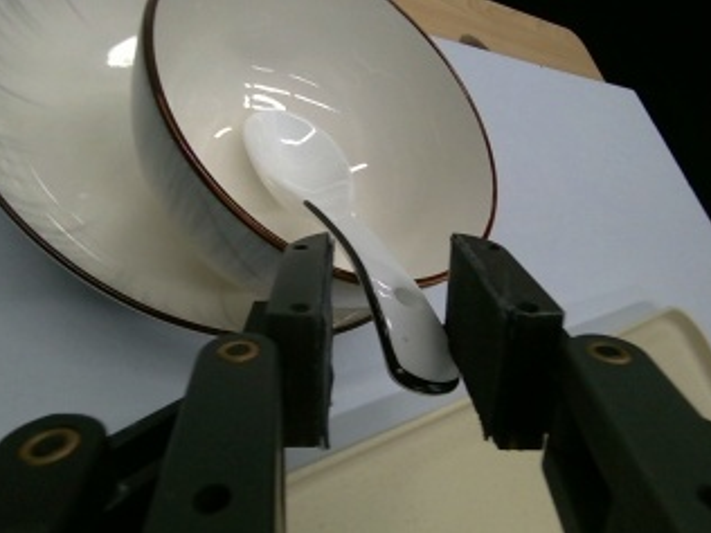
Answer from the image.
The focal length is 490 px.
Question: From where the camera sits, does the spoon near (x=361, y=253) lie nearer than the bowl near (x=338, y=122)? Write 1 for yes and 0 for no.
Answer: 1

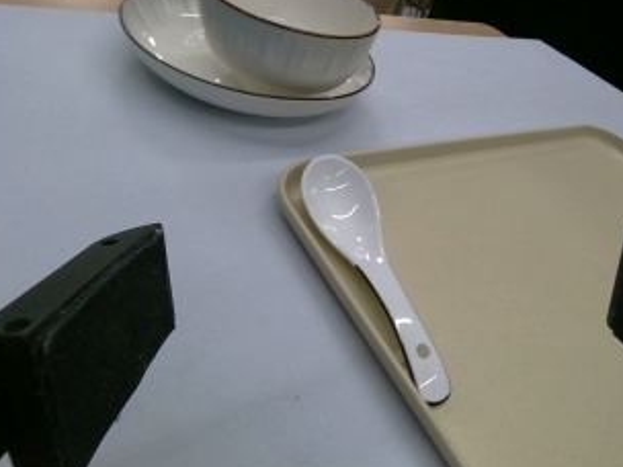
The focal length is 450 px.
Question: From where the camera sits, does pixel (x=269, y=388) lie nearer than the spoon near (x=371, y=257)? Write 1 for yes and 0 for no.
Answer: 1

